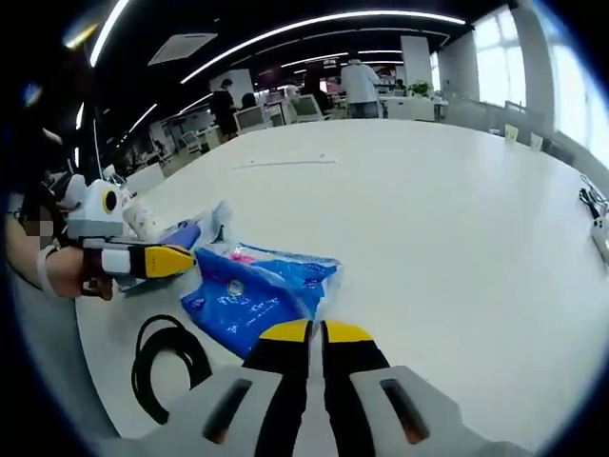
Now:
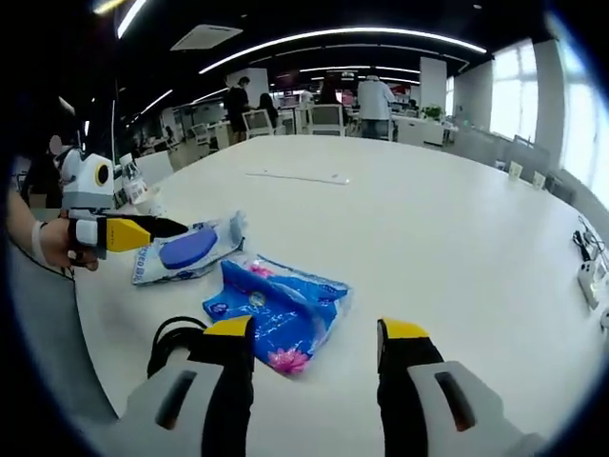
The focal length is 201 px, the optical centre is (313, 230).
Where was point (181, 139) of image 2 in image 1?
[173, 151]
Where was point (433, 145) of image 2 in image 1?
[424, 121]
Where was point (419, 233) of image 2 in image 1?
[417, 199]
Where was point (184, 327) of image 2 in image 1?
[165, 328]
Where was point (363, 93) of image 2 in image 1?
[347, 79]
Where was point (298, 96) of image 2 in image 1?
[283, 91]
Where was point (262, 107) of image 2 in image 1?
[246, 106]
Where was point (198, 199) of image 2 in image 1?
[185, 200]
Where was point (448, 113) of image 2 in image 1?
[436, 88]
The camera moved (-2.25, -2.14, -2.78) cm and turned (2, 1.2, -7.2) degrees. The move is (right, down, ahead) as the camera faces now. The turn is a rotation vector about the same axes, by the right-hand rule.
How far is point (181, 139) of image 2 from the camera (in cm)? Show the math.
Same point in image 1: (173, 151)
Lens distortion: too large to triangulate
Estimated depth ≈ 428.8 cm
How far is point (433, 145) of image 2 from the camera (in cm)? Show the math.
Same point in image 1: (424, 121)
Lens distortion: too large to triangulate
Estimated depth ≈ 345.0 cm
